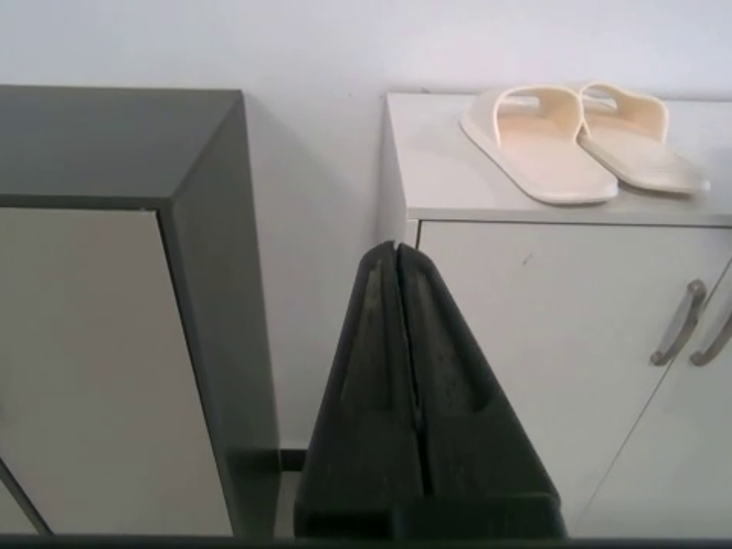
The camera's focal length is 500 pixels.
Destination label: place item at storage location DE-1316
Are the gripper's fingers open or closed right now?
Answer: Closed.
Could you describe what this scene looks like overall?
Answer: Two cabinets stand against a plain white wall with a gap between them, one with a dark grey frame on the left and a white one on the right. A pair of cream-colored slippers rests on top of the white cabinet. A dark gripper points into the view from the bottom center.
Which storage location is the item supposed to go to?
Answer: DE-1316
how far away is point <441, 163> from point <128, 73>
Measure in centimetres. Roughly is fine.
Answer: 41 cm.
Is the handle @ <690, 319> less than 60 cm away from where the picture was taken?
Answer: Yes.
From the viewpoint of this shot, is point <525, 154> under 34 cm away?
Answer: No.
